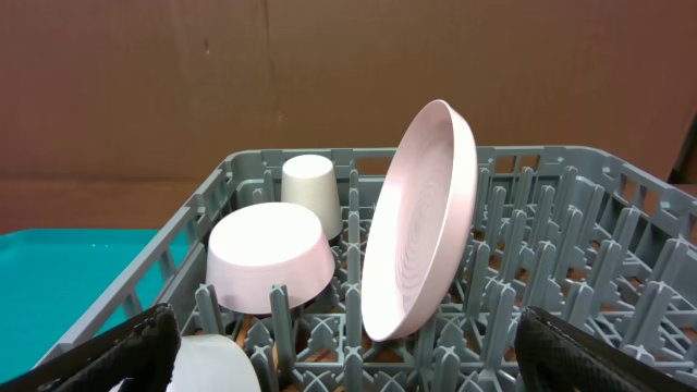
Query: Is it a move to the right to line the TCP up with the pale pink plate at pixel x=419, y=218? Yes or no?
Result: yes
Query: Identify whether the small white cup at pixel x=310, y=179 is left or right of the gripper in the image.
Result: left
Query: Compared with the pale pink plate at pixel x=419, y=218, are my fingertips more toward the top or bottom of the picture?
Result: bottom
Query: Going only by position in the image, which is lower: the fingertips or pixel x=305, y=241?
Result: the fingertips
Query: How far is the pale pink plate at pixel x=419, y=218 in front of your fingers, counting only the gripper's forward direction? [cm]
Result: 18.9 cm
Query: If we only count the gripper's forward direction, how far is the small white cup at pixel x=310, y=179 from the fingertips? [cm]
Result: 27.4 cm
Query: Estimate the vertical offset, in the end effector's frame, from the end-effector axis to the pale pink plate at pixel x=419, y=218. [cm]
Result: down by 6.9 cm
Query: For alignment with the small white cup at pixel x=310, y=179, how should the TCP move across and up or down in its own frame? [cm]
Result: left by 3.8 cm, then down by 6.9 cm
